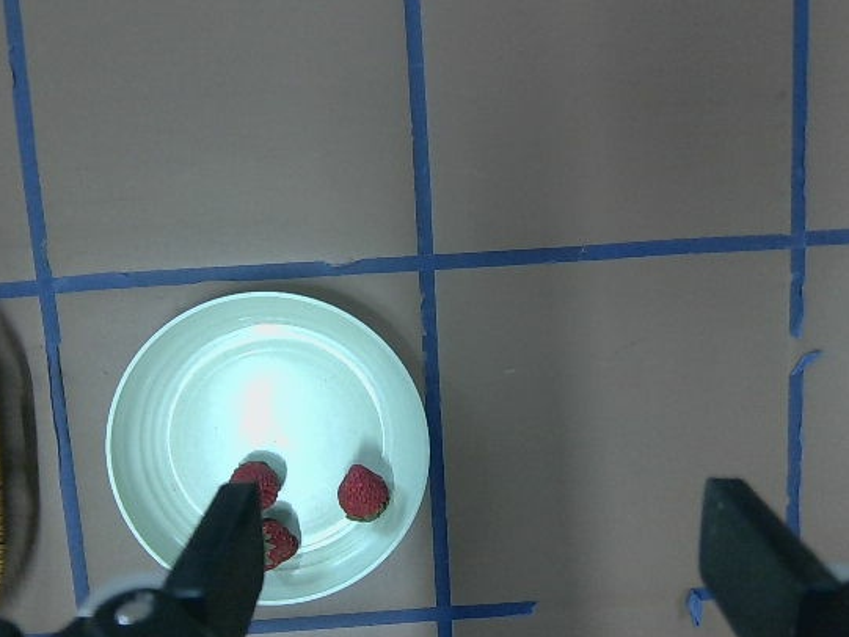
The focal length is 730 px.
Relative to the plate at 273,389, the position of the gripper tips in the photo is lower.
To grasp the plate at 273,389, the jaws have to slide left.
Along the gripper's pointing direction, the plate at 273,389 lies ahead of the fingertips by 294 mm.
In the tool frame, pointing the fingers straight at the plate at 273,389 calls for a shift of 114 mm to the left and 65 mm down.
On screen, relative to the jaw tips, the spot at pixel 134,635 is lower.
